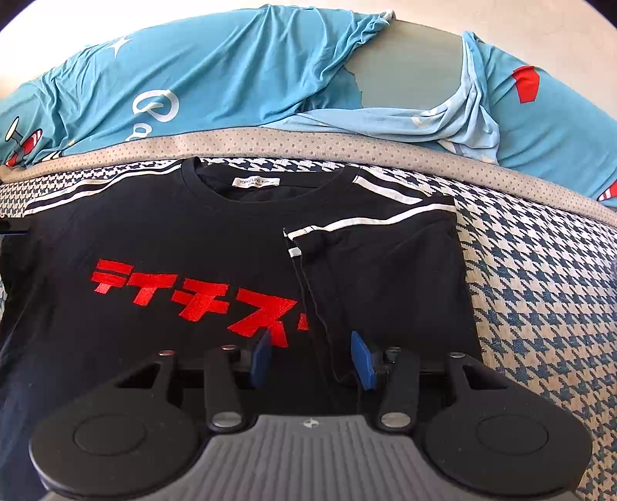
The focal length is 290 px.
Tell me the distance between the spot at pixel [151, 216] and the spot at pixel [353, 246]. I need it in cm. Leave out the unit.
17.5
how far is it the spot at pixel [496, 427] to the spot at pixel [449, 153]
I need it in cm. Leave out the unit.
31.3
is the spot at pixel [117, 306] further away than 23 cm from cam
No.
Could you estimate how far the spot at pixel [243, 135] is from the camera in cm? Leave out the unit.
29.1
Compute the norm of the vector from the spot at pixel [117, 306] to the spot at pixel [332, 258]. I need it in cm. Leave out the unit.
16.2
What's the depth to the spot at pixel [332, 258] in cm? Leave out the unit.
19.7
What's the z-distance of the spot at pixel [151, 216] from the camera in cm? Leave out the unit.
22.5
